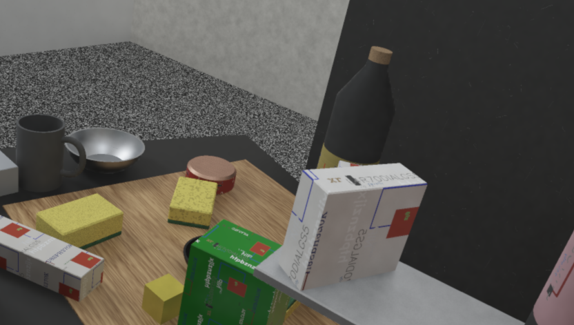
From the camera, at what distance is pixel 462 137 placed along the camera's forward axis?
3.181 ft

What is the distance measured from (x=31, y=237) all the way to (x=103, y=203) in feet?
0.382

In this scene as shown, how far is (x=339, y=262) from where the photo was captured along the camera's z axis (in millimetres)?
351

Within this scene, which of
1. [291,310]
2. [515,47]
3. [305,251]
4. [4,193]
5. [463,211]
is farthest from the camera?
[463,211]

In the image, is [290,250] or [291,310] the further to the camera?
[291,310]

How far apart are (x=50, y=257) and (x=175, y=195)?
23.0cm

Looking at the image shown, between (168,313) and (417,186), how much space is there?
392mm

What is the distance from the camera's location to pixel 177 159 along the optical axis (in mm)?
1010

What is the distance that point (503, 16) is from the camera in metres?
0.886

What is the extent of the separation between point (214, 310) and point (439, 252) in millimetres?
627

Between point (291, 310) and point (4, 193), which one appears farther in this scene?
point (4, 193)

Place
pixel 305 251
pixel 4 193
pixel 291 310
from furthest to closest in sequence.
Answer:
pixel 4 193, pixel 291 310, pixel 305 251

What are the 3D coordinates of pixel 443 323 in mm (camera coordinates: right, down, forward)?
(100, 103, 348)

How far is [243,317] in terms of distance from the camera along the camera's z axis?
19.95 inches

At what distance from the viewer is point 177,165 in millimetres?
989

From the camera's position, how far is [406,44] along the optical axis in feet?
3.471

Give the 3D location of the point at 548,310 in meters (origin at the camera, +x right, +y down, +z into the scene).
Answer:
(0.141, 0.080, 0.294)

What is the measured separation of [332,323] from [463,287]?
396 millimetres

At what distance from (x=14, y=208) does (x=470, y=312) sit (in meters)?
0.648

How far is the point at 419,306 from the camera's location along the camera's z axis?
0.359 m

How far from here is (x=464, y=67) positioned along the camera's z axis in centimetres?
95.5

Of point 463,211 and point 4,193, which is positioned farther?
point 463,211

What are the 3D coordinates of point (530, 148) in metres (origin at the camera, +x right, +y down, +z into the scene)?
(0.388, -0.022, 0.867)
